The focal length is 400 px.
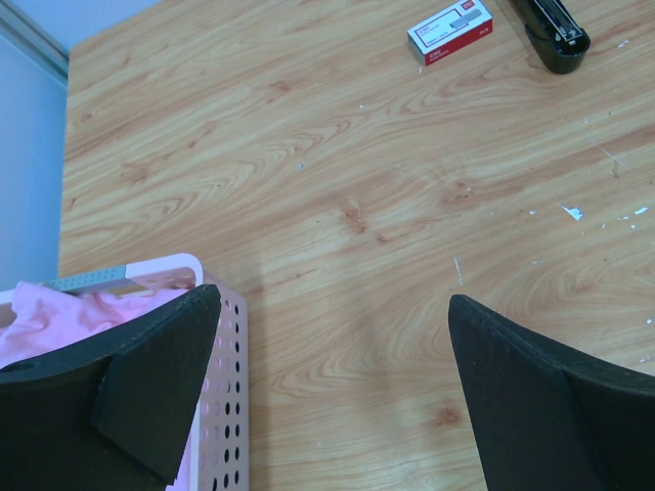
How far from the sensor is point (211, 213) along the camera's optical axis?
39.2 centimetres

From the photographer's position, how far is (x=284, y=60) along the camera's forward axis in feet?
1.432

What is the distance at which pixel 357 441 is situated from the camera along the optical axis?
28.3cm

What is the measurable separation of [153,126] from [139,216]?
117 millimetres

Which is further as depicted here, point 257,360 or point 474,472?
point 257,360

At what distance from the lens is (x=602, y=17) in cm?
34.1

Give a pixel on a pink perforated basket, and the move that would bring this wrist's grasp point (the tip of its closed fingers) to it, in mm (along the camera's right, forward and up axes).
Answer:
[223,399], offset (-75, 124, -85)

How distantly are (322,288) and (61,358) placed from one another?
0.255 meters

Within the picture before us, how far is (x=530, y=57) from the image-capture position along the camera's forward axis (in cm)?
34.8

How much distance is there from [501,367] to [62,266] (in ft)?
1.536

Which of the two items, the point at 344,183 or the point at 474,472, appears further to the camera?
the point at 344,183

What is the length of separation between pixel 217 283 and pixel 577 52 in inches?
13.07

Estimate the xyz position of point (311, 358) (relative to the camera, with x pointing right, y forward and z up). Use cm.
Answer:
(-1.7, 31.4, -8.6)

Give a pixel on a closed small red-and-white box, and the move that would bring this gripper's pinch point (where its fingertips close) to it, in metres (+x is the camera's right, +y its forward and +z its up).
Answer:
(450,31), offset (0.108, 0.215, 0.219)

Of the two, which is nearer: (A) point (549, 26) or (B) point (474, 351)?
(B) point (474, 351)

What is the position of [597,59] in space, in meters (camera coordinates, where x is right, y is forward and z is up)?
(0.220, 0.329, 0.158)

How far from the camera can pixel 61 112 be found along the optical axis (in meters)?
0.559

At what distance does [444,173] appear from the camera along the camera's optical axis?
334mm

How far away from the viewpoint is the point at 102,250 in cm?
41.8
